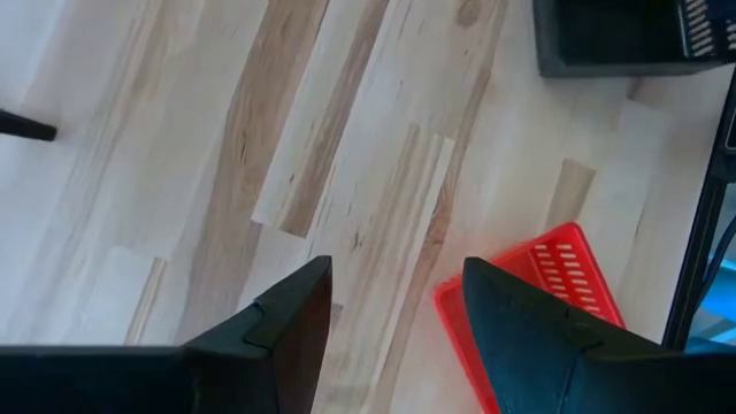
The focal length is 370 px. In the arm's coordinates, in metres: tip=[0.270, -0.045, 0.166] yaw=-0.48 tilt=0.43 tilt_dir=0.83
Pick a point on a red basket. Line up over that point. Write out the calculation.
Red basket: pixel (553, 260)
Spot straight below the gripper: (356, 251)
Error right in the picture: about 0.148 m
Error up in the picture: about -0.007 m
Picture right, in the arm's axes = (cos(yaw), sin(yaw)) = (cos(-0.48), sin(-0.48)) = (0.887, -0.462)
Picture up, in the arm's axes = (-sin(yaw), cos(yaw)) = (0.462, 0.887)
Move = error right * picture right + error up * picture up = 0.148 * (0.887, -0.462) + (-0.007) * (0.462, 0.887) = (0.128, -0.075) m
Target = tip + move = (0.270, -0.045) + (0.128, -0.075) = (0.398, -0.120) m
Length of the move = sqrt(0.128^2 + (-0.075)^2) = 0.148 m
Lined up before the move (within 0.02 m)? 0.148 >= 0.02, so no
